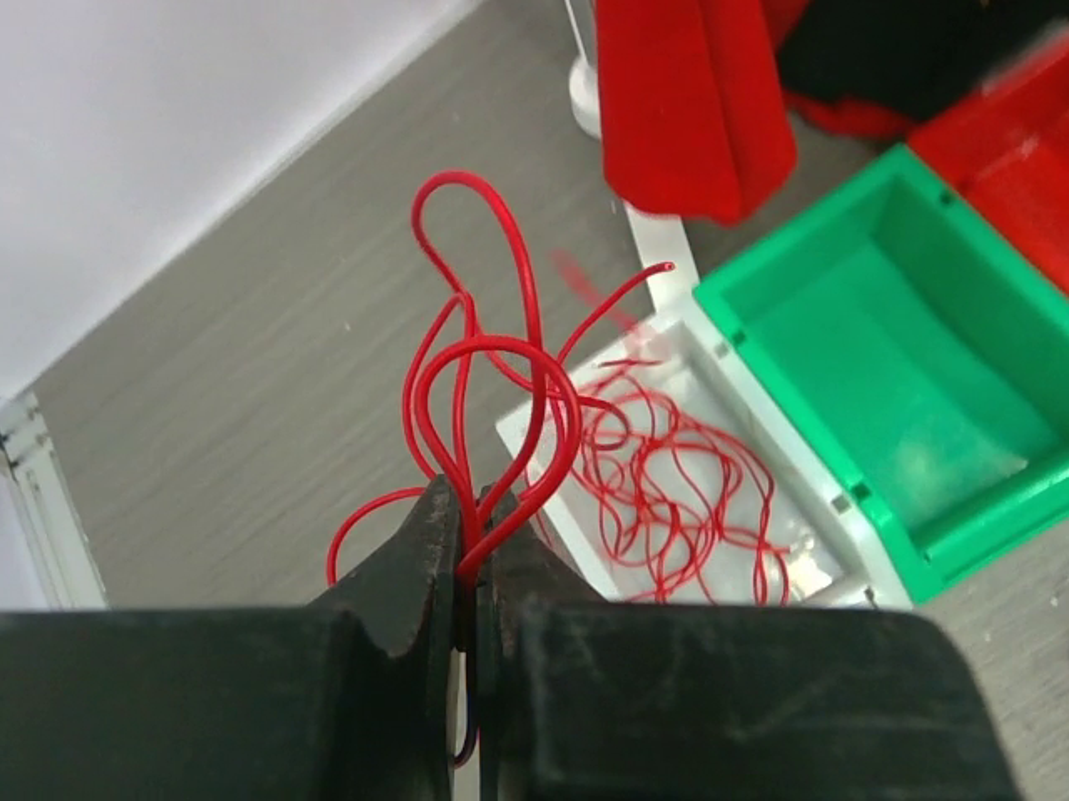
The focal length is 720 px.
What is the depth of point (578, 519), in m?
0.365
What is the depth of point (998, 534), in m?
0.328
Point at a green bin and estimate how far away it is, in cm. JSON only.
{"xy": [957, 391], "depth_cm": 37.7}
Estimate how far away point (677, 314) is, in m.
0.361
